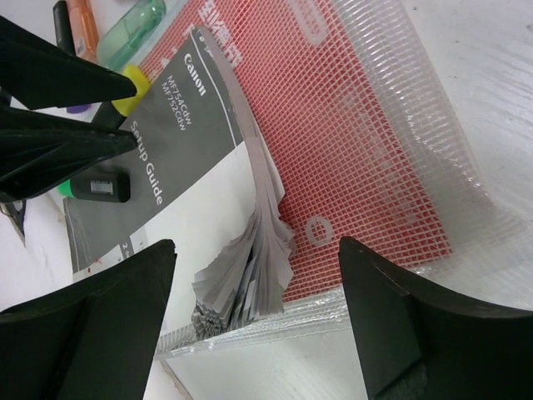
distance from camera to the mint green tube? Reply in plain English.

Roughly 10.0 inches.

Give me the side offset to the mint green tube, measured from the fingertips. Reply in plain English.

That's 4.0 inches to the left.

